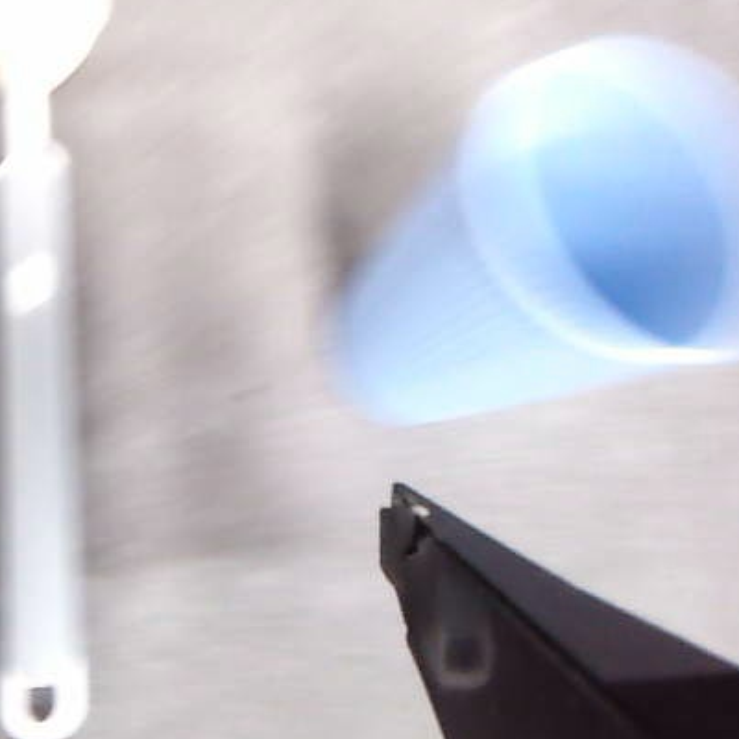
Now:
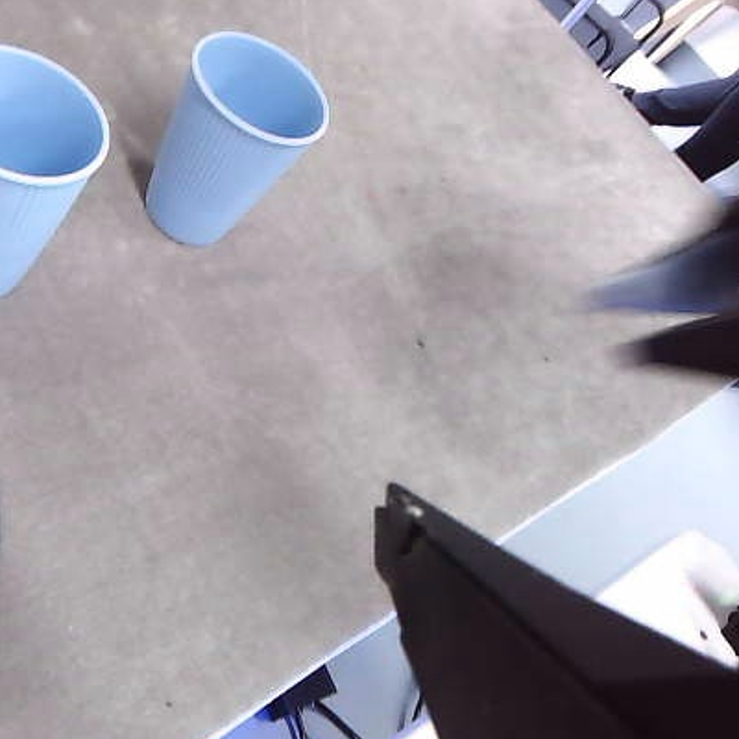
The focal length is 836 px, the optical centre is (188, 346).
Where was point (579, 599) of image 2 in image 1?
on the gripper
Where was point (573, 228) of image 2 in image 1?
out of view
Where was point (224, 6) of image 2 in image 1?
out of view
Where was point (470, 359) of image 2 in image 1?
out of view
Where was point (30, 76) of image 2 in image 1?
[621, 129]
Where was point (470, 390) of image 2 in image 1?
out of view
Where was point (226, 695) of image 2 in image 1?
out of view
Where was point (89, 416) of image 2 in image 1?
hidden
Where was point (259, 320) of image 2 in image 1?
out of view
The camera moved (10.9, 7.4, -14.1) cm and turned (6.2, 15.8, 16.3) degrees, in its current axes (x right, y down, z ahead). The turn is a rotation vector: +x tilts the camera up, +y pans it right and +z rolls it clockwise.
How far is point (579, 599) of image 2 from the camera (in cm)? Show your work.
Same point in image 1: it moves with the camera, so can't triangulate
Depth by eye ≈ 9.4 cm
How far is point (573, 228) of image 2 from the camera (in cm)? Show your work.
Same point in image 1: out of view, so can't triangulate
Depth by eye ≈ 72.1 cm
